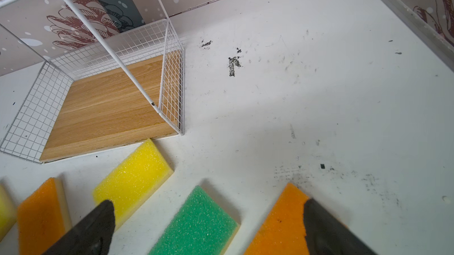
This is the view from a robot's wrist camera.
- If the image were flipped horizontally, which would be further left, the orange sponge @ (276, 251) or the lighter green sponge @ (190, 248)?
- the orange sponge
- If grasping right here misses the yellow sponge @ (133, 181), was the gripper too far to the left or right in the camera view?
- right
- If you swept your eyes down from the top edge of the picture, which of the yellow sponge @ (133, 181) or the lighter green sponge @ (190, 248) would you come to first?
- the yellow sponge
- A graduated filter darkens the photo progressively toward its bottom edge. Which of the orange sponge @ (276, 251) or the yellow sponge @ (133, 181) gets darkened more?
- the orange sponge
- Suppose a caption reads 'the yellow sponge @ (133, 181) appears on the right side of the orange sponge @ (276, 251)'. Is the caption in error?
- yes
